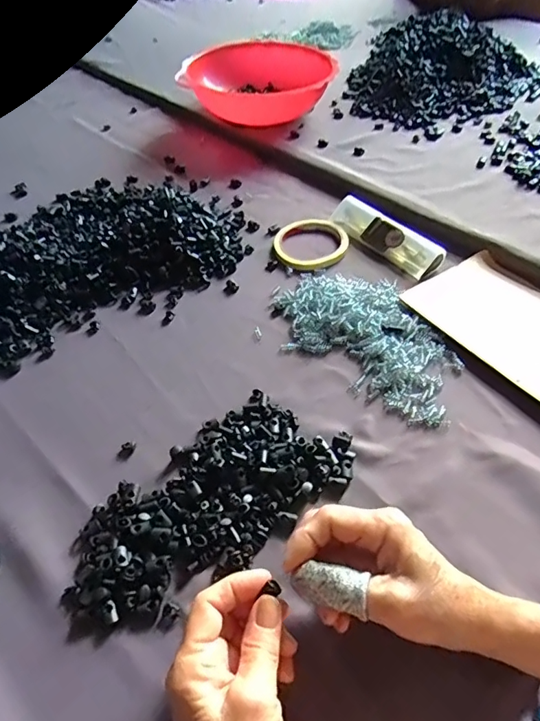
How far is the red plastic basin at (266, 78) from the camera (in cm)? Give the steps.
Edge pixels: (174, 76), (335, 76)
True span ≈ 28.1 cm
Span in the image = 335 - 174 = 161 px
Focal length ≈ 480 px
Depth = focal length · true span / span in the image = 480 · 28.1 / 161 = 83.8 cm
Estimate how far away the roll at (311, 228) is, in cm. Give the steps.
Edge pixels: (272, 245), (349, 245)
True span ≈ 9.5 cm
Span in the image = 349 - 272 = 77 px
Depth = focal length · true span / span in the image = 480 · 9.5 / 77 = 59.2 cm
